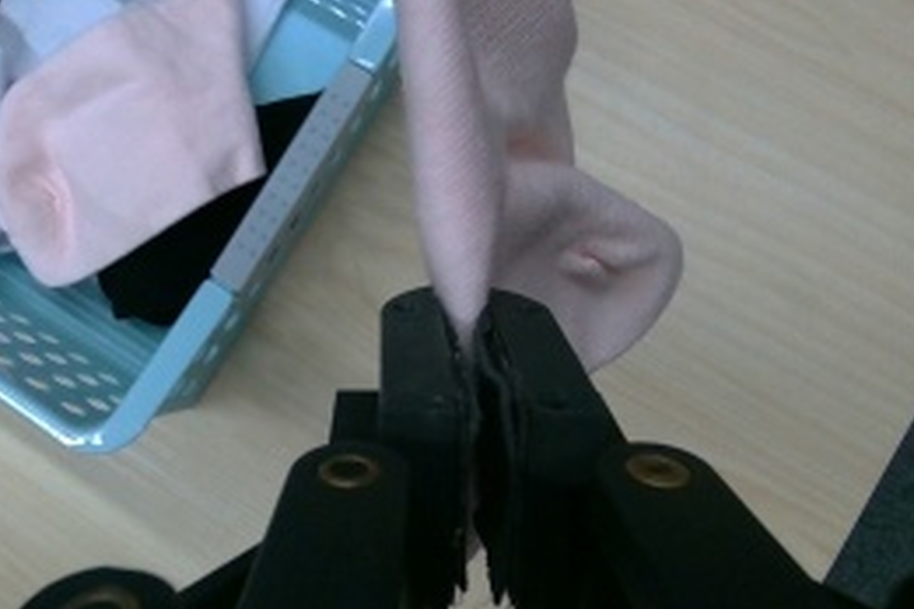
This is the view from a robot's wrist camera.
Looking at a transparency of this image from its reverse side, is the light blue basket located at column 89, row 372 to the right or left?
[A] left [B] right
[B]
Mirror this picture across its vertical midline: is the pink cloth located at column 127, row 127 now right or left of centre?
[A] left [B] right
[B]
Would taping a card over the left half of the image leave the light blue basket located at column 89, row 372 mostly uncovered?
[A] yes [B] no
[B]
